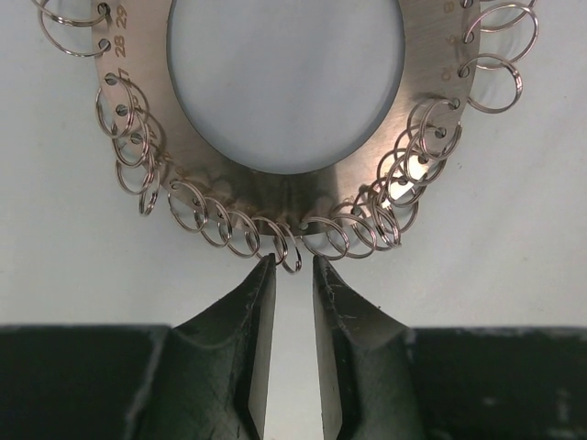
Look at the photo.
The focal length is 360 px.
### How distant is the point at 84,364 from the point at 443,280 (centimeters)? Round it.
My estimate is 15 centimeters.

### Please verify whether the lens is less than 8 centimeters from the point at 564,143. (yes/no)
no

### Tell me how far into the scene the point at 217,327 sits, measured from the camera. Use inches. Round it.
About 3 inches from the camera.

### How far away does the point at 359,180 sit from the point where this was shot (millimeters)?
Depth: 145 millimeters.

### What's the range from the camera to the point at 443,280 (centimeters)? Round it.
16 centimeters, roughly.

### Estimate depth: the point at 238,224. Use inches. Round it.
It's roughly 6 inches from the lens.

